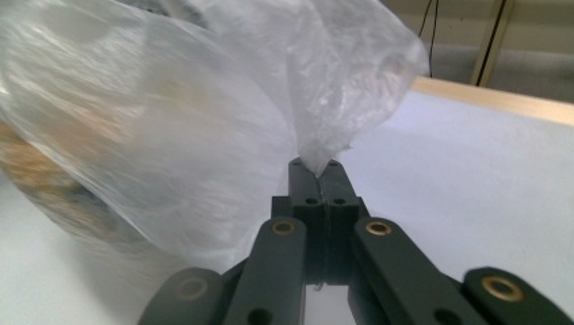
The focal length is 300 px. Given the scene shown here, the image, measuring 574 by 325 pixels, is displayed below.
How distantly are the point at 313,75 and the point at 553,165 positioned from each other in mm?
233

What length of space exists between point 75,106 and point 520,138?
339mm

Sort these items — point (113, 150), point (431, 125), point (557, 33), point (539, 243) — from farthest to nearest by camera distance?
point (557, 33), point (431, 125), point (539, 243), point (113, 150)

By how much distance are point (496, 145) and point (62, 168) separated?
32.4cm

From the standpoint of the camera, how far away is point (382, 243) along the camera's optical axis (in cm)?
6.5

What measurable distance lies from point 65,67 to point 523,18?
151.5cm

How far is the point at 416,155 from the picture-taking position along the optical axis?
0.907 feet

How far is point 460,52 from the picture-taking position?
132.1 cm

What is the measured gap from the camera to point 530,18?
1.12 m

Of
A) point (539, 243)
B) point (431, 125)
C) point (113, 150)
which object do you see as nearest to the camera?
point (113, 150)

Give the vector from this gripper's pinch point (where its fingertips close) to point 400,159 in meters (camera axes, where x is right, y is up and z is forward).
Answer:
(0.098, 0.009, 0.164)

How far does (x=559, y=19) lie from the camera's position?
108.7cm

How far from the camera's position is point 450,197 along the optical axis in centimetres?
23.7

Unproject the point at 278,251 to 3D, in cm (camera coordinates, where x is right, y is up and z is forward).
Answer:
(-0.2, -1.9, 6.4)

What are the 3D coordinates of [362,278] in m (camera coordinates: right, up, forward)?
(0.018, -0.028, 0.070)

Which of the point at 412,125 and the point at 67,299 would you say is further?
the point at 412,125

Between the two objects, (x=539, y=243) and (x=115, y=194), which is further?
(x=539, y=243)

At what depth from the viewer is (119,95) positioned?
5.60 inches

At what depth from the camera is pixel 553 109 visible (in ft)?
1.01

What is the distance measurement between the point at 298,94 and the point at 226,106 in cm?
4.7

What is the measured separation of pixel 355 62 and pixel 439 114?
208 millimetres

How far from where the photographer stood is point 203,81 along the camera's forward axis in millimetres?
162

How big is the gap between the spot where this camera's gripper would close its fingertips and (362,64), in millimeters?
74

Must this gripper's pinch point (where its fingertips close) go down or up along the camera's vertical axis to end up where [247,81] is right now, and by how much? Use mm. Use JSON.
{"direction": "up", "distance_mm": 51}

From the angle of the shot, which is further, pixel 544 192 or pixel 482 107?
pixel 482 107

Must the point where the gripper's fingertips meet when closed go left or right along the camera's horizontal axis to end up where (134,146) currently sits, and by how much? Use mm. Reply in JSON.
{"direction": "left", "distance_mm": 83}

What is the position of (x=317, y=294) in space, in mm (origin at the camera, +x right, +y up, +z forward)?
(21, -90, 200)
